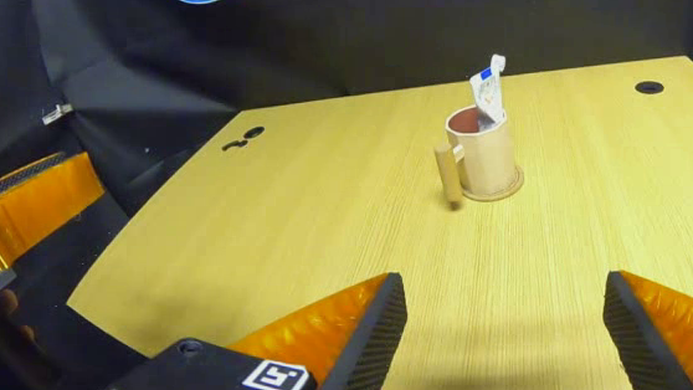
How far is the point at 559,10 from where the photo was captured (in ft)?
1.944

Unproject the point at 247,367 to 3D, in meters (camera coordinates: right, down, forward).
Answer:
(-0.030, 0.052, 0.096)

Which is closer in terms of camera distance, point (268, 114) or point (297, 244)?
point (297, 244)

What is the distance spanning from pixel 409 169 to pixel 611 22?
514mm

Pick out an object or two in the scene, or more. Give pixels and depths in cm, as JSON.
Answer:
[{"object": "coaster", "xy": [504, 193], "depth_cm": 49.6}, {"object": "toothbrush", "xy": [498, 63], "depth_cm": 42.7}, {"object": "desktop", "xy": [683, 195], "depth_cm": 35.7}]

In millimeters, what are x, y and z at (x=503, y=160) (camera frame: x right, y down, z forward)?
(196, -46, 474)

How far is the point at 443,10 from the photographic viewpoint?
668 millimetres

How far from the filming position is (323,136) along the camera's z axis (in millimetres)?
803

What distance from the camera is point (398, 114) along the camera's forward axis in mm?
777

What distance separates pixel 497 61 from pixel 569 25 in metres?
0.352

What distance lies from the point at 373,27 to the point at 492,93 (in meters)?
0.415

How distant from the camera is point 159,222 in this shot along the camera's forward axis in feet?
2.391

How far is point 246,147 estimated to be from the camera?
2.886ft

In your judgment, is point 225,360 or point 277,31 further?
point 277,31

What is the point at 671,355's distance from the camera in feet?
0.245

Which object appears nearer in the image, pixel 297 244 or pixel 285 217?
pixel 297 244

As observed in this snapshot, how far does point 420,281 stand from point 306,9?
2.065 feet

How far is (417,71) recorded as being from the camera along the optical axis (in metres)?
0.812
